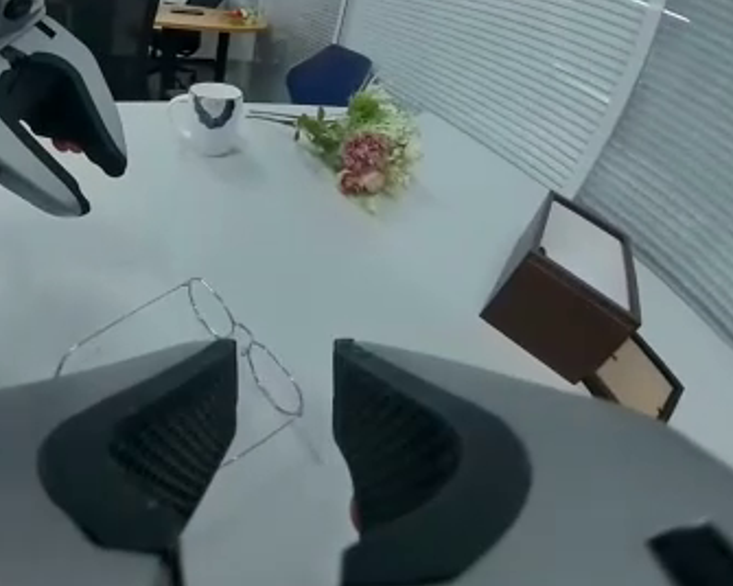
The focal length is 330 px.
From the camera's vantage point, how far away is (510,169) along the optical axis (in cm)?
72.4

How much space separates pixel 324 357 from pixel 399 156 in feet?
1.005

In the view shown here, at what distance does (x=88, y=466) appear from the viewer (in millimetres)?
47

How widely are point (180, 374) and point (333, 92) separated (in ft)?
3.968

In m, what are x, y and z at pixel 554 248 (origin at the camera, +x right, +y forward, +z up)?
(0.256, 0.443, 0.048)

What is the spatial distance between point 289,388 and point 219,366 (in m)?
0.161

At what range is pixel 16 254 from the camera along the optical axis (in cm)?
20.3

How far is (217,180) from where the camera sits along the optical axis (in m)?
0.376

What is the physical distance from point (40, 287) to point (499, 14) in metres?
1.022

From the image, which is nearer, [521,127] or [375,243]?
[375,243]

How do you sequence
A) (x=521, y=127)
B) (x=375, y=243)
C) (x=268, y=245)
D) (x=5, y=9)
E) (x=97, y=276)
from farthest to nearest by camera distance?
(x=521, y=127) > (x=375, y=243) > (x=268, y=245) > (x=97, y=276) > (x=5, y=9)

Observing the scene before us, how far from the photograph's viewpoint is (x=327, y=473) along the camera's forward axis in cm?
22.4

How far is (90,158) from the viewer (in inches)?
6.07

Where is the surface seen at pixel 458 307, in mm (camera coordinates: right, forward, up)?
(98, 371, -17)

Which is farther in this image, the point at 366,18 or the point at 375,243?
the point at 366,18

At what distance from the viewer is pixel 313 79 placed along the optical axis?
3.510 ft

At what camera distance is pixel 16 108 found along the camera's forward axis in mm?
113
